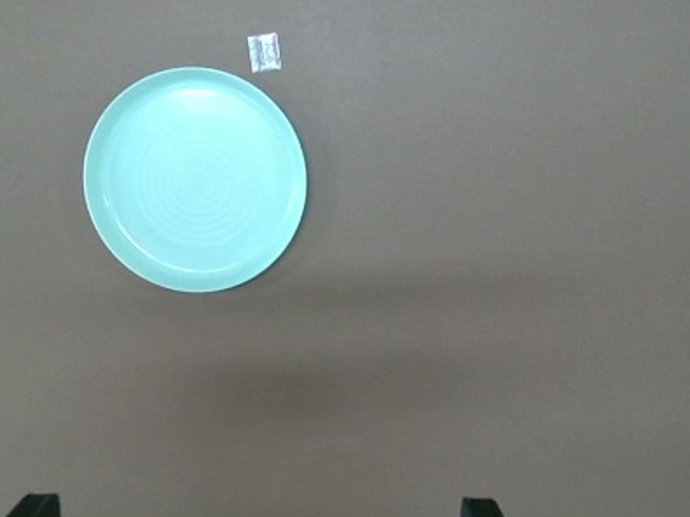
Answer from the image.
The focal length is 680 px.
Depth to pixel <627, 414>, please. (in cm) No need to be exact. 61
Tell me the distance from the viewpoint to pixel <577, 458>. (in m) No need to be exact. 0.62
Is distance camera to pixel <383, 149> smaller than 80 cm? Yes.
